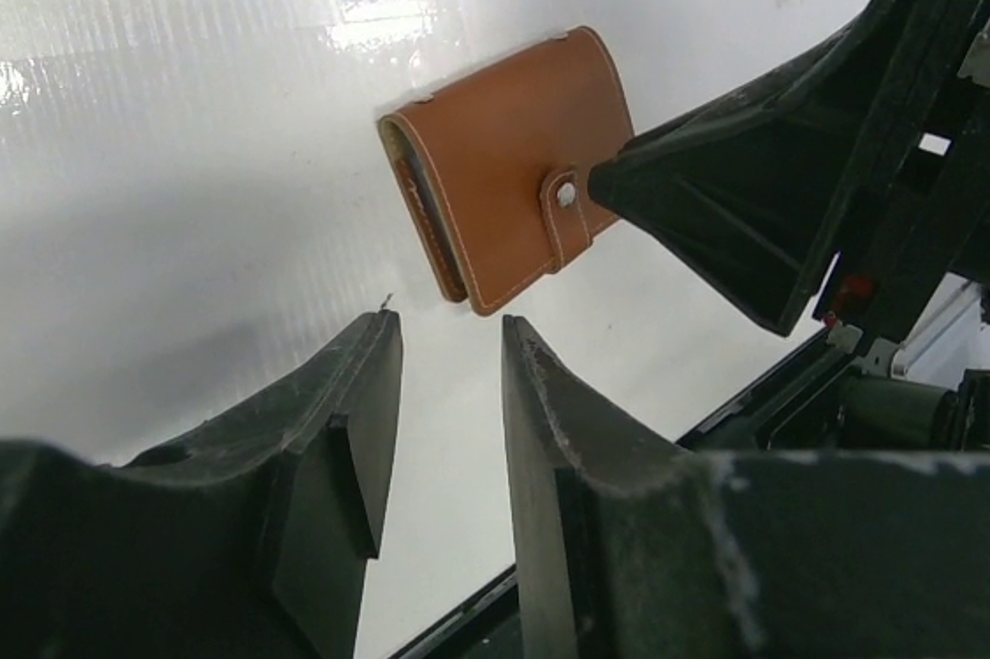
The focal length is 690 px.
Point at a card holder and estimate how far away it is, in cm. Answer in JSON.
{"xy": [496, 162], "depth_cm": 24.2}
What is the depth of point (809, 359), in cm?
42.1
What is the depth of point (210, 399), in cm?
20.1
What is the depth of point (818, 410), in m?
0.41
